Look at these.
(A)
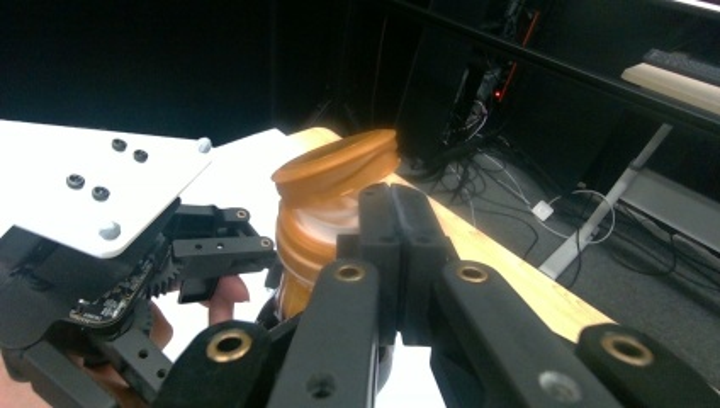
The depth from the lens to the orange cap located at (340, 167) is 9.9cm.
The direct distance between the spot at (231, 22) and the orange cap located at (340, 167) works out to 120.1cm.
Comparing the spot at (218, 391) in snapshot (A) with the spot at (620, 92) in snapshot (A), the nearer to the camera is the spot at (218, 391) in snapshot (A).
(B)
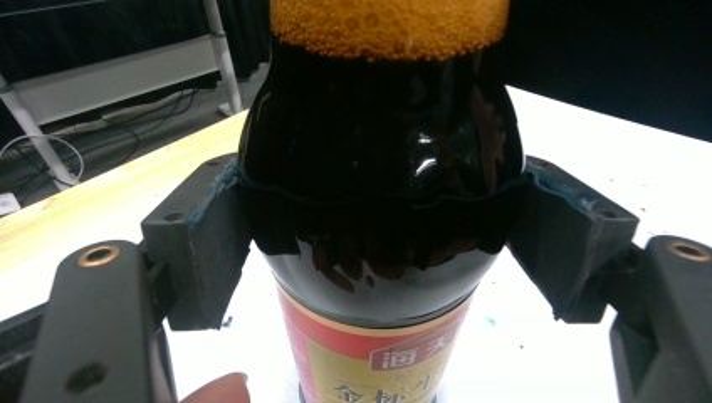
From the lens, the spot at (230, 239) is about 8.9cm away.
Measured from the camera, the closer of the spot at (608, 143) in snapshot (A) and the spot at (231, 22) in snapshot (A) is the spot at (231, 22) in snapshot (A).
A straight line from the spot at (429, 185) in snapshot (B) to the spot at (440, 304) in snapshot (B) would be 3.4cm long.
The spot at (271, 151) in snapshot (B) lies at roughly 7.4cm from the camera.
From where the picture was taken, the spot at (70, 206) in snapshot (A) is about 9.5cm away.
